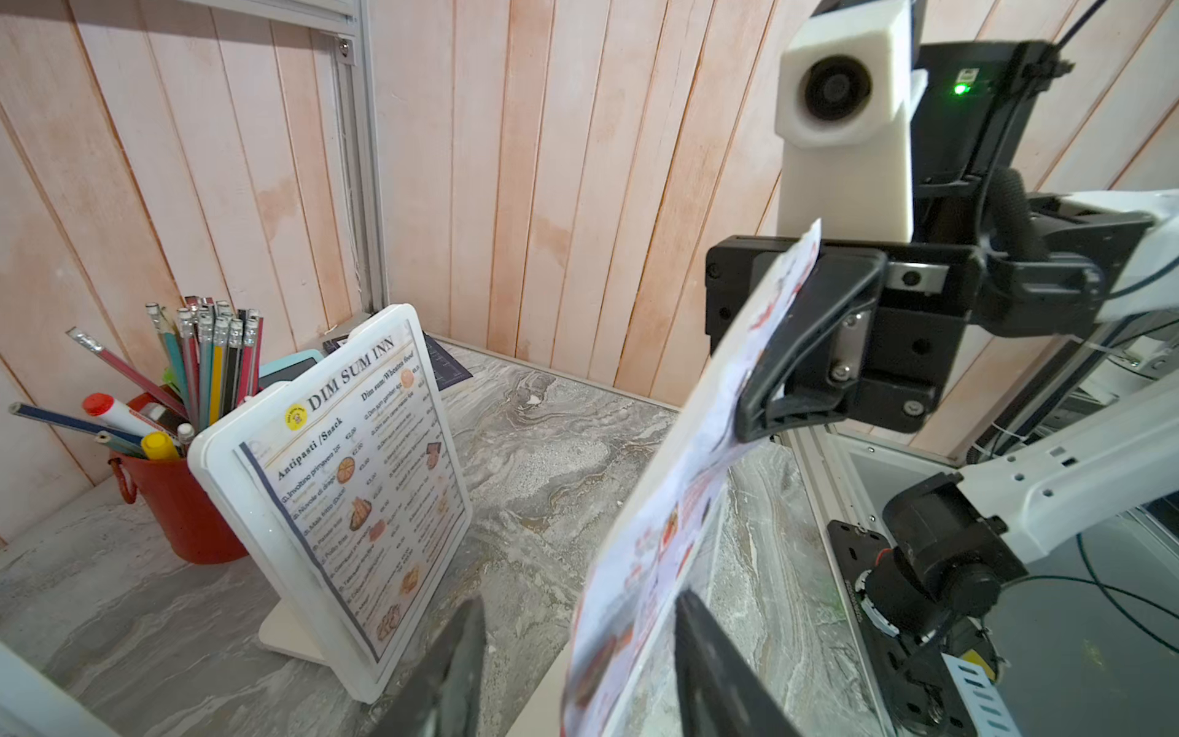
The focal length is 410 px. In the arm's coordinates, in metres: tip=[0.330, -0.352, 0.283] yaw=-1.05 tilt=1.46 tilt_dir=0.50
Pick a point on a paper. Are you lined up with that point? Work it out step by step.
Paper: pixel (644, 542)
Where the gripper would land, going straight down: (579, 610)
Error right in the image ≈ 0.011 m
Error up in the image ≈ 0.003 m
Image right, in the arm's axes = (cos(yaw), sin(yaw)) = (cos(-1.05), sin(-1.05)) = (0.498, -0.867)
Image up, in the arm's axes = (-sin(yaw), cos(yaw)) = (0.867, 0.498)
Move = error right · image right + error up · image up = 0.011 · (0.498, -0.867) + 0.003 · (0.867, 0.498) = (0.008, -0.008) m
Target = tip + move = (0.330, -0.352) + (0.008, -0.008) = (0.338, -0.360) m
Length of the move = √(0.008² + (-0.008)²) = 0.011 m
Lined up (within 0.02 m)? 0.011 < 0.02, so yes
